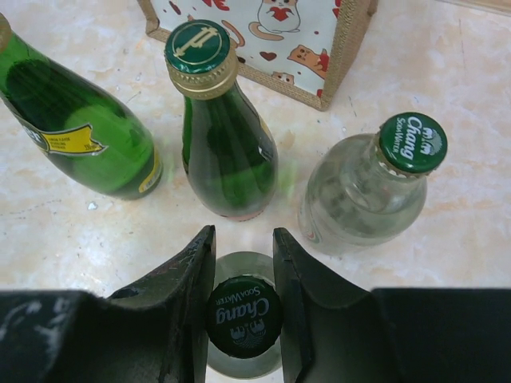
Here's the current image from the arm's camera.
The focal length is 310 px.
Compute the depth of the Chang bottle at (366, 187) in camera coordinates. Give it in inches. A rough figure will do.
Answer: Approx. 6 in.
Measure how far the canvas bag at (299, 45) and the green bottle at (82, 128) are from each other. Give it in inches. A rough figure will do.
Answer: Approx. 7 in.
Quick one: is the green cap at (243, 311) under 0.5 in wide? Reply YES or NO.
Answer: NO.
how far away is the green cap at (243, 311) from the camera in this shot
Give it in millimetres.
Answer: Approx. 106 mm.
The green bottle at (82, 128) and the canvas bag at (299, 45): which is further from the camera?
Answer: The canvas bag.
